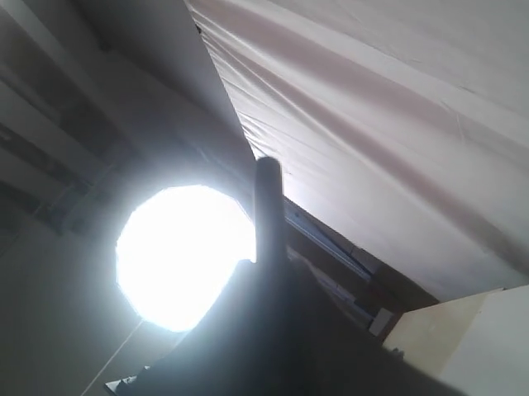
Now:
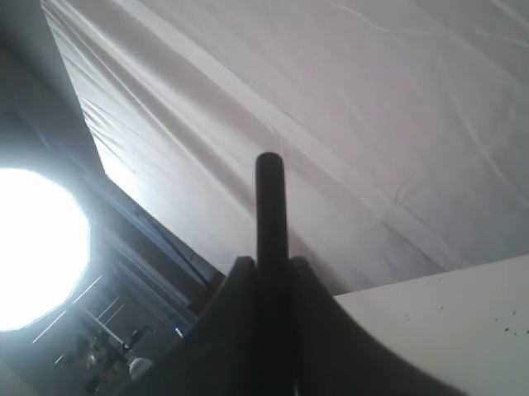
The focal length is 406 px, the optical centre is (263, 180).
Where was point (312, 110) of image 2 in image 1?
[499, 77]
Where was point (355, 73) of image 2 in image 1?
out of view
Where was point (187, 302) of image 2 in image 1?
[351, 298]
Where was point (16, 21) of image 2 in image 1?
[174, 59]
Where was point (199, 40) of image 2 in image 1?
[358, 33]
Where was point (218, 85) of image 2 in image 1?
[380, 73]
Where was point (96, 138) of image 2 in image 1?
[254, 147]
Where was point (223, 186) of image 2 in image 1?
[388, 175]
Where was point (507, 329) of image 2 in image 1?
out of view
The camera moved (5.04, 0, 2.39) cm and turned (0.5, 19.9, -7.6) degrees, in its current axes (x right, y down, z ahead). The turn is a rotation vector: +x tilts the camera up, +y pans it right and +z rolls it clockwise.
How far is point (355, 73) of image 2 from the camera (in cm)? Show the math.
In image 1: out of view, so can't triangulate
Depth by eye: about 47.0 cm
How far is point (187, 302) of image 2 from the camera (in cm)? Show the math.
In image 1: (351, 298)
Lens distortion: small
Corrected for the turn = (351, 298) rotated by (-0.5, -19.9, 7.6) degrees = (192, 302)
Parallax in x = 192 - 187 = 5 px, too small to triangulate
Depth by eye: about 336.3 cm
